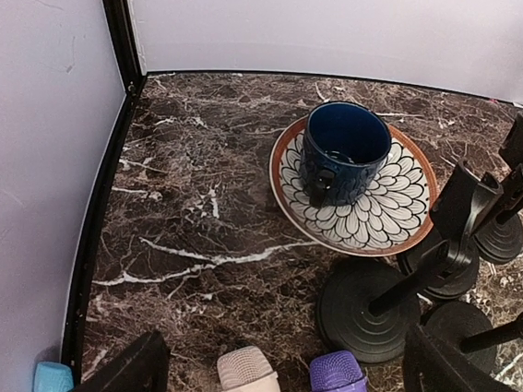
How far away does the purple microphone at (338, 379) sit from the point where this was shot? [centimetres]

21.9cm

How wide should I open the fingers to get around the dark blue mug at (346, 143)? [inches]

3.1in

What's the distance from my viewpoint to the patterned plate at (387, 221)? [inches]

13.8in

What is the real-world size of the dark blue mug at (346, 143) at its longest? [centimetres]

11.1cm

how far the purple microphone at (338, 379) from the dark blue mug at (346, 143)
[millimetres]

252mm

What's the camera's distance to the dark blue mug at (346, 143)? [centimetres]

36.3cm

